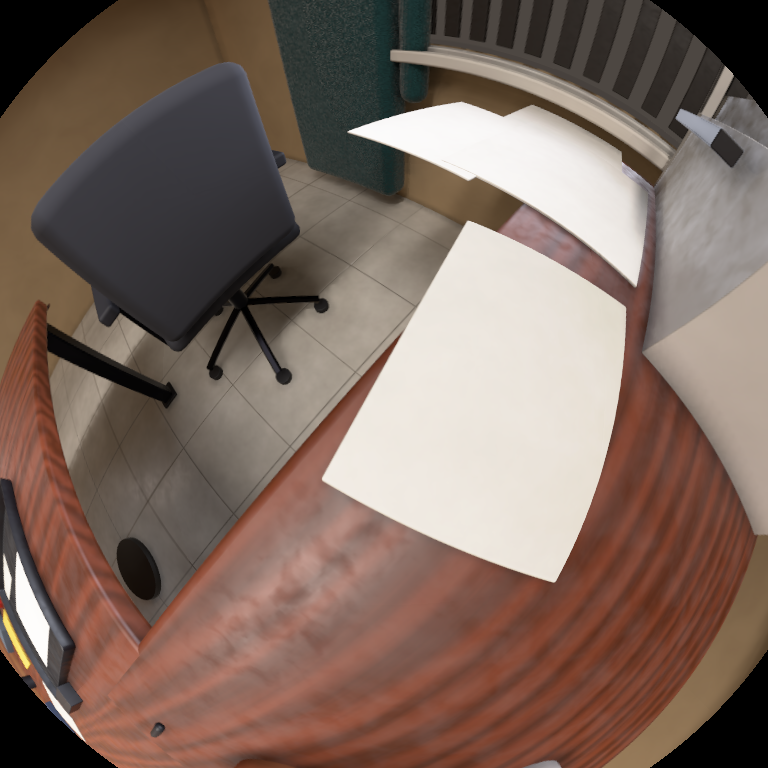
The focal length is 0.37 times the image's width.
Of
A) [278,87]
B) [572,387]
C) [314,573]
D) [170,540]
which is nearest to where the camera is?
[314,573]

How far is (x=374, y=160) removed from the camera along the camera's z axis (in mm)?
947

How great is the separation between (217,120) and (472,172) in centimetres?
40.3

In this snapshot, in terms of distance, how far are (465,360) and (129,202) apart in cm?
50.8

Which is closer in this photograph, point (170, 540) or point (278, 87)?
point (170, 540)

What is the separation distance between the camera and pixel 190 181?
0.296 m

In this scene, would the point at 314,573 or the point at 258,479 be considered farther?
the point at 258,479

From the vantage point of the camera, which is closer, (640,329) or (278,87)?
(640,329)

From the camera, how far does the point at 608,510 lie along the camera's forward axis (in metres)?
0.167

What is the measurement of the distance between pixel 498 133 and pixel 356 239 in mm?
948

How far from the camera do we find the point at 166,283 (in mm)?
389

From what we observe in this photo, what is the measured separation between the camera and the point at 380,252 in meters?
1.157

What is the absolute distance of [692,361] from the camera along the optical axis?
0.152 metres

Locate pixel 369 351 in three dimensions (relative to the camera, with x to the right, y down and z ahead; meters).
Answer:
(-0.053, -0.118, 1.017)

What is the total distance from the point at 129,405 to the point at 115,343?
0.481m

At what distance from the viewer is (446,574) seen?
0.163 metres

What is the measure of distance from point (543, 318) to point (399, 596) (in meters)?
0.250

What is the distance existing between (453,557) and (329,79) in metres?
1.426

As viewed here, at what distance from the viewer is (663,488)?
165mm

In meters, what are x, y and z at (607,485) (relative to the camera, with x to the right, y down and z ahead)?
(0.188, 0.085, 0.173)

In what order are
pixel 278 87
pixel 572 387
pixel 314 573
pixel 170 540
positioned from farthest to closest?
pixel 278 87, pixel 170 540, pixel 572 387, pixel 314 573

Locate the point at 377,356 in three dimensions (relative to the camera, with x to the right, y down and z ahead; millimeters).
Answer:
(-23, -99, 1010)

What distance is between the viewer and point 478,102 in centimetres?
59.4
